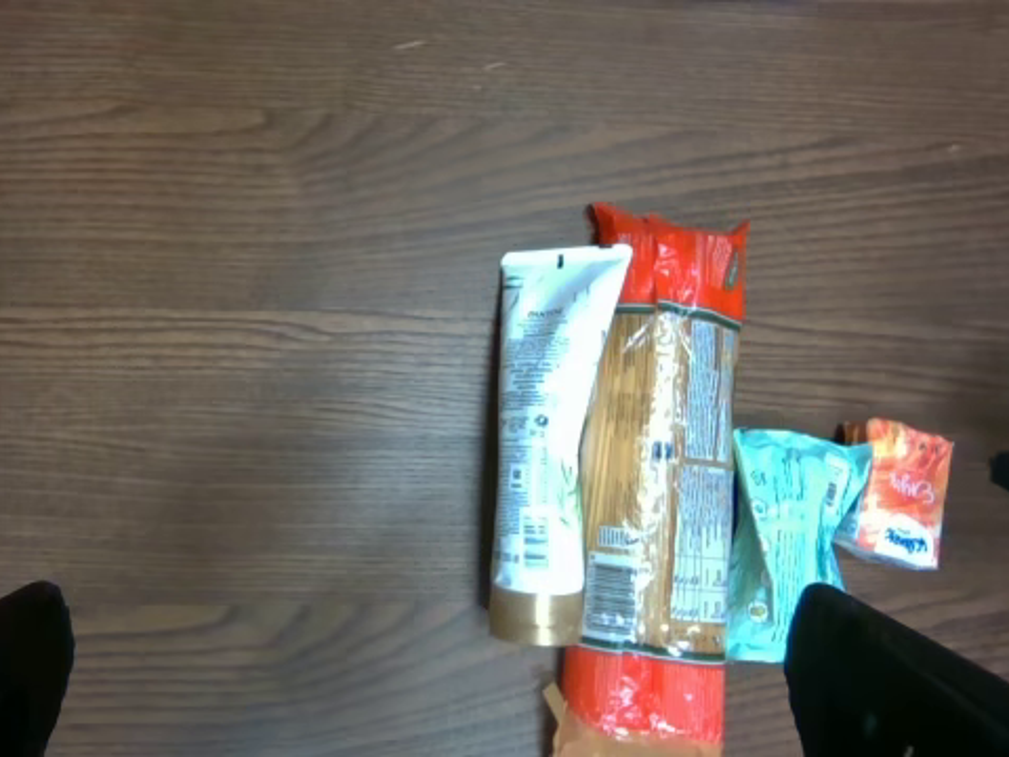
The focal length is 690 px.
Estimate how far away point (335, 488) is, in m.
0.380
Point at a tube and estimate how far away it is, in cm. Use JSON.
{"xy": [562, 282], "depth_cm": 37.1}
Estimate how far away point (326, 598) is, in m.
0.372
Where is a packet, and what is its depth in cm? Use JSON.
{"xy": [892, 526], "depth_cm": 37.2}
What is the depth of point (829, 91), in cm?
43.9
